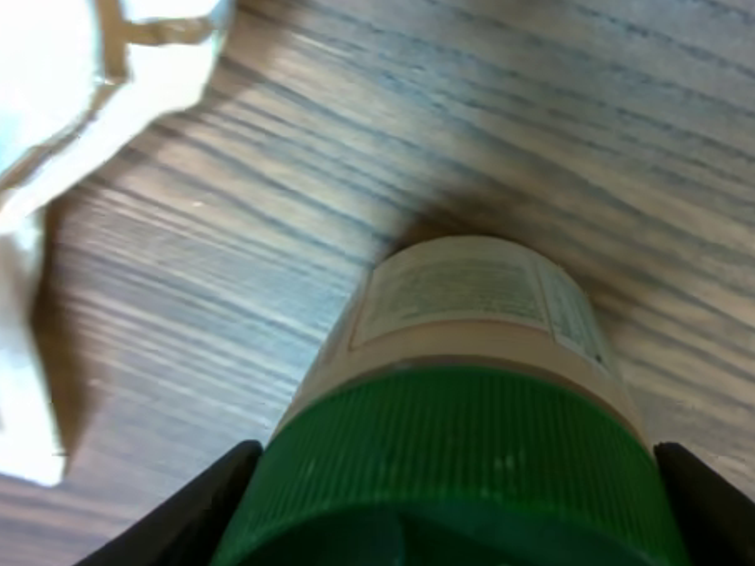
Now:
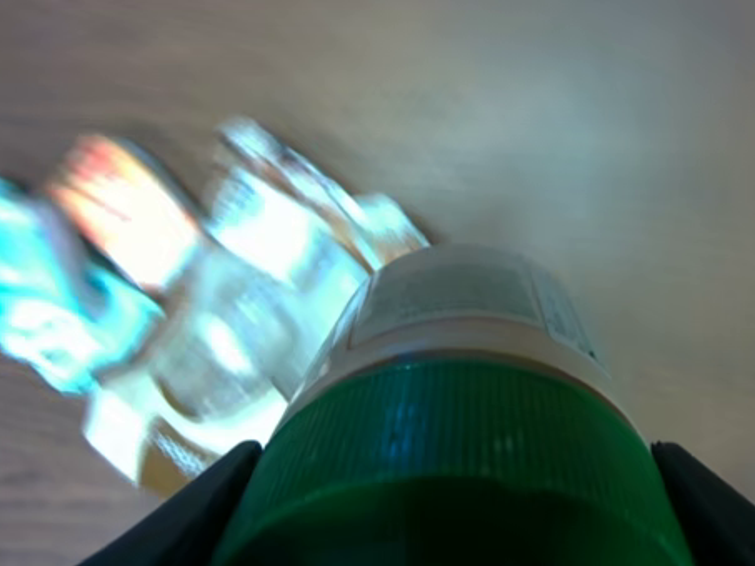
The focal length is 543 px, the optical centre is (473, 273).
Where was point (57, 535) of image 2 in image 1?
out of view
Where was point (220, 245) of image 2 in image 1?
out of view
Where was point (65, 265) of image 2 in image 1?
out of view
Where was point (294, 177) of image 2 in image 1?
out of view
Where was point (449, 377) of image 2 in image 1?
on the gripper
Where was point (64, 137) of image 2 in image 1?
out of view
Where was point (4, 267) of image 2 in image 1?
out of view
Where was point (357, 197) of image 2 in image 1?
out of view
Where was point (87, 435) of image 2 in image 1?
out of view
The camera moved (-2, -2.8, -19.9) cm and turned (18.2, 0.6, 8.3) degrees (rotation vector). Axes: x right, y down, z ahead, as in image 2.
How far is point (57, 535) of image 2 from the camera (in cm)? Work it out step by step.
In image 1: out of view, so can't triangulate
Depth ~ 34.8 cm
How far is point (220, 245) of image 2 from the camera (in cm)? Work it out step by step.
In image 1: out of view, so can't triangulate
Depth ~ 29.6 cm
